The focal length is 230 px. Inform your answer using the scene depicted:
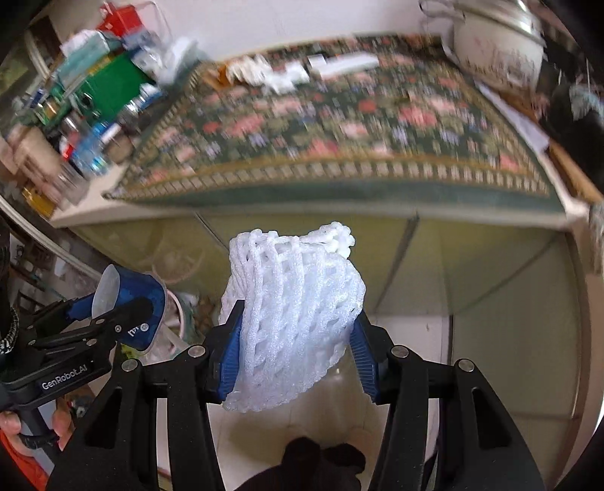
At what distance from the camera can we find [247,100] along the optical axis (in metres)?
0.362

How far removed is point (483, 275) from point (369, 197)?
0.389 meters

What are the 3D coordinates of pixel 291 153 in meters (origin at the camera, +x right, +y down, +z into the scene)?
(-0.005, -0.110, 0.252)

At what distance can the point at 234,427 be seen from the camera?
0.724m

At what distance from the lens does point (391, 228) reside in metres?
0.298

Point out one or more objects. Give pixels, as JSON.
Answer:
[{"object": "cup", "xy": [128, 302]}, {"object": "foam net", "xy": [295, 314]}]

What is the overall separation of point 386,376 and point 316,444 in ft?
2.904

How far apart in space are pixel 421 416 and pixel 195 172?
32.7 cm

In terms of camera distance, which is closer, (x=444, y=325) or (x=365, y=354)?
(x=365, y=354)

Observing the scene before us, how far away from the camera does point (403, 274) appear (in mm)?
431

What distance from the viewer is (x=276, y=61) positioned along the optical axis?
0.478 metres

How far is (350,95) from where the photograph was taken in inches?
11.92

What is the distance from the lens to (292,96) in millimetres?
332

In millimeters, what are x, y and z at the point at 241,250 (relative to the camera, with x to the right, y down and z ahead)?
(-30, 1, 130)

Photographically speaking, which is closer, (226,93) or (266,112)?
(266,112)

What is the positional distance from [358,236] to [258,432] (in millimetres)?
868

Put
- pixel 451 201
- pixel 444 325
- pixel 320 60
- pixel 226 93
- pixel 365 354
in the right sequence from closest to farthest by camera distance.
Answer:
pixel 365 354 → pixel 451 201 → pixel 320 60 → pixel 226 93 → pixel 444 325

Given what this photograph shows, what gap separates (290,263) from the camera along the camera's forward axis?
120 millimetres
